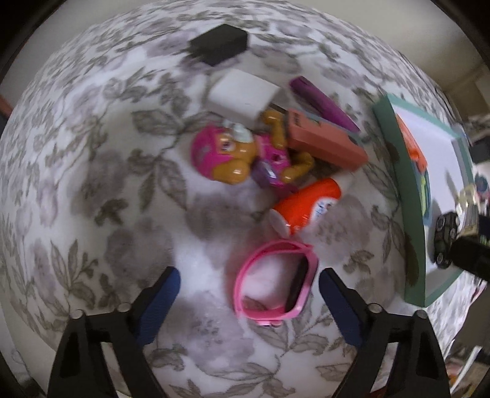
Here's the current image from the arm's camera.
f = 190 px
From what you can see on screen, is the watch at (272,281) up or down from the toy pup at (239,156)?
down
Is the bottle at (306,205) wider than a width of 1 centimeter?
yes
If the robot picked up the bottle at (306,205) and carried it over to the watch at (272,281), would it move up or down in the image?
down
